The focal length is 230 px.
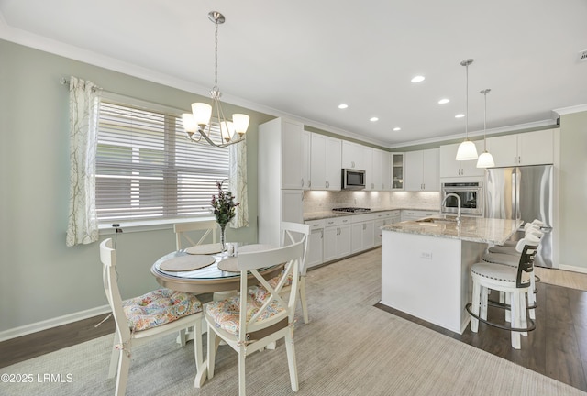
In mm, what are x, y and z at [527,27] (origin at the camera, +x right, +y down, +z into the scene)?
(1951, -1424, 1940)

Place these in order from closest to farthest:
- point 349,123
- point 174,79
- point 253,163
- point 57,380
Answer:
point 57,380 → point 174,79 → point 253,163 → point 349,123

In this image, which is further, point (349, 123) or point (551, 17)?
point (349, 123)

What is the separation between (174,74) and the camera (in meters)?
2.83

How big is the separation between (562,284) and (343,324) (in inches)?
138

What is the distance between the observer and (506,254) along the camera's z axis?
275 cm

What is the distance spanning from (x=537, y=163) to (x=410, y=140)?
2.57 metres

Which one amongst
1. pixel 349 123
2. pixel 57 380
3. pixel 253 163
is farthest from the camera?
pixel 349 123

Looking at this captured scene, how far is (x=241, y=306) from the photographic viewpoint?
1393mm

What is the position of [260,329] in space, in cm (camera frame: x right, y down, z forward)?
(-21, 85, 151)

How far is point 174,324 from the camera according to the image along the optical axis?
1620mm

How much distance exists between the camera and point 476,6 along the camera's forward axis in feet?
5.69

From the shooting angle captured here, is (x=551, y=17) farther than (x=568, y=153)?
No

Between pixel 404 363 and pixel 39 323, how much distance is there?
3321 mm

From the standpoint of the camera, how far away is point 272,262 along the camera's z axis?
1.44 metres

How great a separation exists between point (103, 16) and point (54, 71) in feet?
2.92

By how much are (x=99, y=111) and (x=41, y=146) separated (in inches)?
23.5

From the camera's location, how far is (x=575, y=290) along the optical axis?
10.4ft

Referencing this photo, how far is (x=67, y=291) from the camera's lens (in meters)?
2.34

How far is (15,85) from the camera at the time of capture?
210 centimetres

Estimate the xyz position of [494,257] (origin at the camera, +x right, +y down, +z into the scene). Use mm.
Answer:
(2248, 661, 2604)

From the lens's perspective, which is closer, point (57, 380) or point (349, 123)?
point (57, 380)

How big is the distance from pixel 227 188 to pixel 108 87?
1748mm
